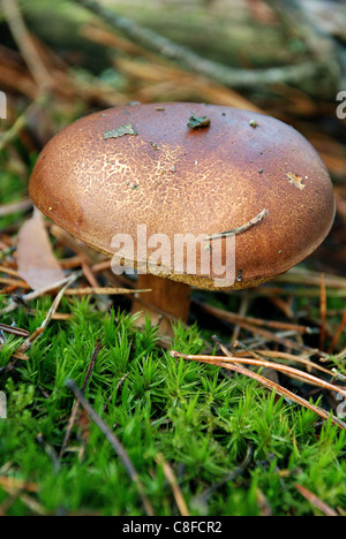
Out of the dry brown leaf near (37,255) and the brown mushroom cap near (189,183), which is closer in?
the brown mushroom cap
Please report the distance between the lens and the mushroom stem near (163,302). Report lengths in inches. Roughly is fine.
7 in
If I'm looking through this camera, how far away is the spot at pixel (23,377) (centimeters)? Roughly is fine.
14 cm
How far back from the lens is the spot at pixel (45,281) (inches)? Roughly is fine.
7 in
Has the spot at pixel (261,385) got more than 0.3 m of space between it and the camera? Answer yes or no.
no
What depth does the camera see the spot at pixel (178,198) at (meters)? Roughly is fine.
0.14 m
